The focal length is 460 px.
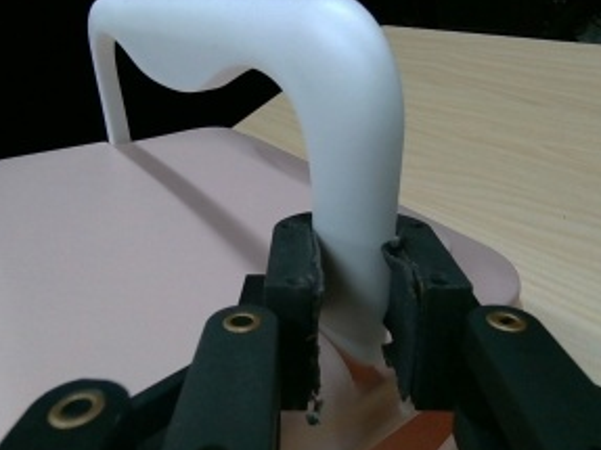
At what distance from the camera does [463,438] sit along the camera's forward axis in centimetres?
7.0

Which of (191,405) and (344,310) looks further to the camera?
(344,310)

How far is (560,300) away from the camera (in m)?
0.29

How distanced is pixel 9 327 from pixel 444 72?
0.53m

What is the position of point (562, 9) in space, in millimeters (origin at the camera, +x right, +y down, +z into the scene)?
(951, -784, 1616)

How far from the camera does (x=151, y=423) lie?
0.07 metres

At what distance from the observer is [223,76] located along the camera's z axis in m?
0.12

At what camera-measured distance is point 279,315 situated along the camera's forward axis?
7.5cm

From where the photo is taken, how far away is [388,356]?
0.290ft

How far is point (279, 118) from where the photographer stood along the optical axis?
60.2 cm

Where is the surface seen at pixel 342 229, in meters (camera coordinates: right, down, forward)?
(0.008, 0.001, 0.087)

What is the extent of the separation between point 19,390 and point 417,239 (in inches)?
3.48

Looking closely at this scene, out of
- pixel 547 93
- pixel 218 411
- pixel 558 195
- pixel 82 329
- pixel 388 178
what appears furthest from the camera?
pixel 547 93

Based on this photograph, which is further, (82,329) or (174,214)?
(174,214)

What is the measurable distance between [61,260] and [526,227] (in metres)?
0.31

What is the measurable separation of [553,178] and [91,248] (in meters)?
0.35

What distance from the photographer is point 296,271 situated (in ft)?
0.26

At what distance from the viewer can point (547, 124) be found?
41.0 centimetres

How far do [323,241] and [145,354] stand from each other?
0.05m

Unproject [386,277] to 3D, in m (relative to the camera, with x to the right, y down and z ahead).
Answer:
(0.017, 0.010, 0.090)

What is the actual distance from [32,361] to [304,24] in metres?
0.10

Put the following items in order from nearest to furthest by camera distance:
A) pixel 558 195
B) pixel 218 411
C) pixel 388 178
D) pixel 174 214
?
pixel 218 411, pixel 388 178, pixel 174 214, pixel 558 195

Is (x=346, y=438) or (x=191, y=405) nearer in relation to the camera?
(x=191, y=405)
